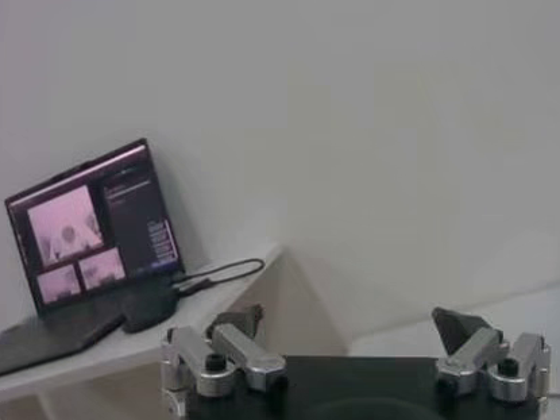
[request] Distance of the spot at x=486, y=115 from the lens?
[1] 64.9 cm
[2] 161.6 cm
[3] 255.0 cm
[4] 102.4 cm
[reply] [1]
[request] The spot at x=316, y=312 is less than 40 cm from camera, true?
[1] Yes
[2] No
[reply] [2]
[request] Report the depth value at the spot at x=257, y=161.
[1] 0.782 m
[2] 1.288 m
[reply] [1]
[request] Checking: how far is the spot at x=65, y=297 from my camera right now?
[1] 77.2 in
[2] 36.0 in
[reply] [2]
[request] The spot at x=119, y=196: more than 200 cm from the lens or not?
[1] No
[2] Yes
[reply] [1]
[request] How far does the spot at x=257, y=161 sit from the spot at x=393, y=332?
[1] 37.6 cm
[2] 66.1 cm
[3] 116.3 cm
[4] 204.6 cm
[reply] [1]
